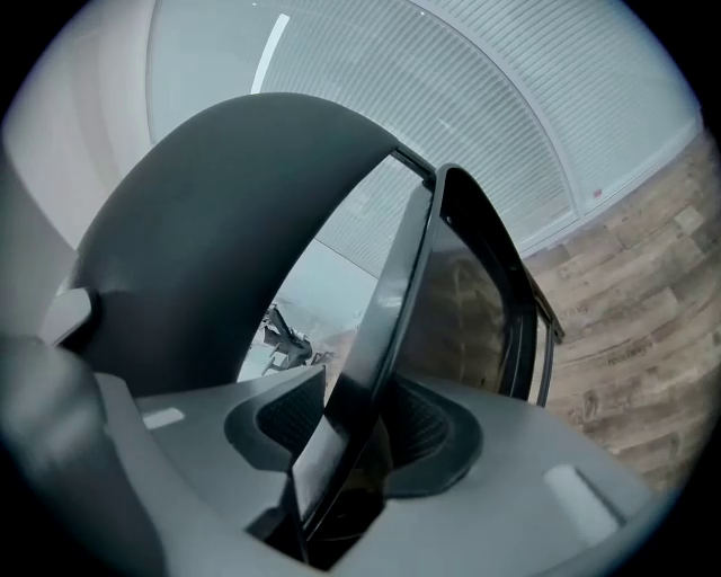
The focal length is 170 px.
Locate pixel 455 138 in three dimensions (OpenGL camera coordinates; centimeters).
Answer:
(33.9, 52.5, -44.3)

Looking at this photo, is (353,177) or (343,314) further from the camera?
(343,314)

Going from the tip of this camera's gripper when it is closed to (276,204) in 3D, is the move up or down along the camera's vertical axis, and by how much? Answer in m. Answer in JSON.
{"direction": "up", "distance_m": 0.125}

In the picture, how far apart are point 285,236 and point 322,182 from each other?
0.210 ft

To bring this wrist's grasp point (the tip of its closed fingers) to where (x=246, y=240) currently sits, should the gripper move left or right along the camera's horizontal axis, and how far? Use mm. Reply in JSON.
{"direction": "left", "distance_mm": 89}

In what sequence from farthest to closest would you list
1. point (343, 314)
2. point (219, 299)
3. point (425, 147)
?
point (343, 314)
point (425, 147)
point (219, 299)

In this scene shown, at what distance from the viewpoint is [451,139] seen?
0.452 m

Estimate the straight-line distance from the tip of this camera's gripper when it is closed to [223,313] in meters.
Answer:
0.111

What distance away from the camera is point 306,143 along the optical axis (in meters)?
0.137

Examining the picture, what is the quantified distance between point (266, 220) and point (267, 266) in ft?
0.134

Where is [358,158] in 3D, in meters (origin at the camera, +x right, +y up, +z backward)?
(-0.001, 0.136, -0.157)

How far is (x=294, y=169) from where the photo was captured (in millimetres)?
136

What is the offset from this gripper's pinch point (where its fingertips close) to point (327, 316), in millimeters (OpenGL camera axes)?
(-370, -295, -1806)

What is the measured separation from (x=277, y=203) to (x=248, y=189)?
0.099 ft

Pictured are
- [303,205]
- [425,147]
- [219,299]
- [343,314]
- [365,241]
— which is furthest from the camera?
[343,314]

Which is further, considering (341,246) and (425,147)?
(341,246)

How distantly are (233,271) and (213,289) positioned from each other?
0.023 metres

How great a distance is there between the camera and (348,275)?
1.220 meters

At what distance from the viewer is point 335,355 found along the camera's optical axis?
2.081 meters

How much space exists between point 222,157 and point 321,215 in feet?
0.379

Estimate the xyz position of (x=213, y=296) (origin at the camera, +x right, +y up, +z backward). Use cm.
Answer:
(-12.0, -0.9, -11.4)

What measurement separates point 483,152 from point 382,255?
0.708 m

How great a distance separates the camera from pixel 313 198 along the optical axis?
14.5 centimetres

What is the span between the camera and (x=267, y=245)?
13.2 centimetres

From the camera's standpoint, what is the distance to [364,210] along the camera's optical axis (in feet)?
2.612

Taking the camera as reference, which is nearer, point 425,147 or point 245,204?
point 245,204

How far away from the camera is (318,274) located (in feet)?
4.356
